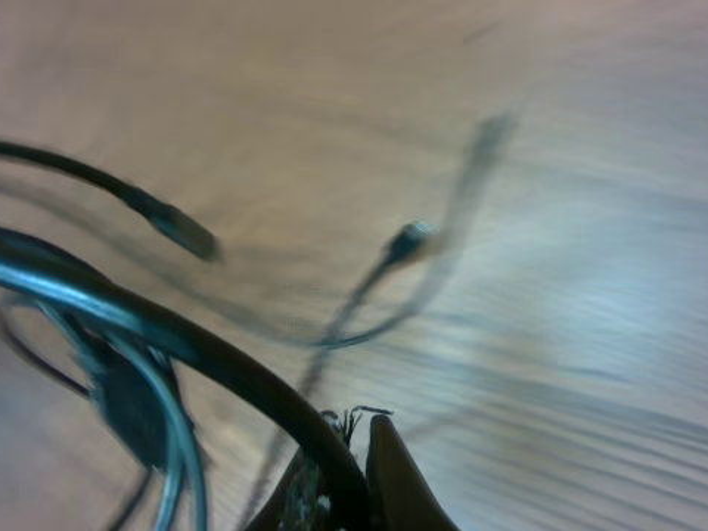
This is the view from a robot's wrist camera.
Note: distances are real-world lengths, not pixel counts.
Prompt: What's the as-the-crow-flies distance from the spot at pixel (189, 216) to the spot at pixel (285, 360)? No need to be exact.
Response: Approx. 0.12 m.

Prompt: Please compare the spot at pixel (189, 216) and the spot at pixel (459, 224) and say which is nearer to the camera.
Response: The spot at pixel (459, 224).

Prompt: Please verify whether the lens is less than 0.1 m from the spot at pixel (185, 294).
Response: No.

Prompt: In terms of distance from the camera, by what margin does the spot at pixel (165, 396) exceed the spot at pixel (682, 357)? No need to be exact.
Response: Approx. 0.09 m.

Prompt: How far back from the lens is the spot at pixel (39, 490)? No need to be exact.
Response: Approx. 0.34 m.

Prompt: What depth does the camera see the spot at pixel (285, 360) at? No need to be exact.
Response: Approx. 0.29 m.

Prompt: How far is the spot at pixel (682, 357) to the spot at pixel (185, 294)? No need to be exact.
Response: Approx. 0.29 m.

